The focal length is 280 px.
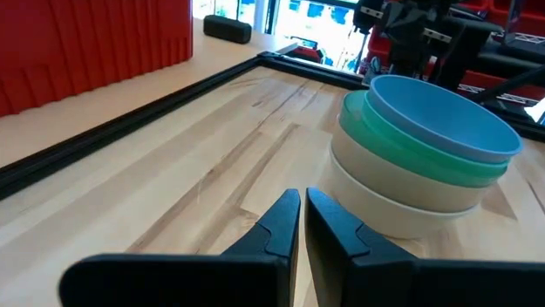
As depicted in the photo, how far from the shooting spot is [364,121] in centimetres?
27.8

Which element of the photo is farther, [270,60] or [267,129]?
[270,60]

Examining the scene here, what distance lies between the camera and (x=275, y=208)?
86mm

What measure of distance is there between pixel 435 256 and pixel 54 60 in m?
0.586

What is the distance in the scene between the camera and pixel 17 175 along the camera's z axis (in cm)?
29.1

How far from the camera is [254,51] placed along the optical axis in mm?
932

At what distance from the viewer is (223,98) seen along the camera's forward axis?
0.559 m

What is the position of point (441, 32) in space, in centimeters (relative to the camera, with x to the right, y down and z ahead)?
(29.3, -20.9, 48.4)

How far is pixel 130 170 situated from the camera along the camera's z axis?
345 millimetres

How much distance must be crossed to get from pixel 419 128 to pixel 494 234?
22.0 centimetres

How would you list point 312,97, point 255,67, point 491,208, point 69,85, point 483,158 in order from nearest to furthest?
1. point 483,158
2. point 491,208
3. point 69,85
4. point 312,97
5. point 255,67

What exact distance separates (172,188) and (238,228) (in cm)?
9.6

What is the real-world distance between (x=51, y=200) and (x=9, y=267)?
3.06 inches

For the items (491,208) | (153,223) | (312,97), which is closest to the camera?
(153,223)

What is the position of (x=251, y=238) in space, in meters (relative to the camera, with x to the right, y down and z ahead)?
(-0.005, 0.020, 0.067)

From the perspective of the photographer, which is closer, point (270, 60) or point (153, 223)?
point (153, 223)

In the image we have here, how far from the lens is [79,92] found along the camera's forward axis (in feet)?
1.601

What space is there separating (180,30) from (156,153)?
16.37 inches

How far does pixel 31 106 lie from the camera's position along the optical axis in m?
0.428

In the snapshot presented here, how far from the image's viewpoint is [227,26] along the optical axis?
99.8 cm

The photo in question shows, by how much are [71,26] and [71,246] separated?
36.5 cm

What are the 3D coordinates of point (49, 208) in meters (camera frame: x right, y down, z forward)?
(-0.223, 0.055, 0.279)
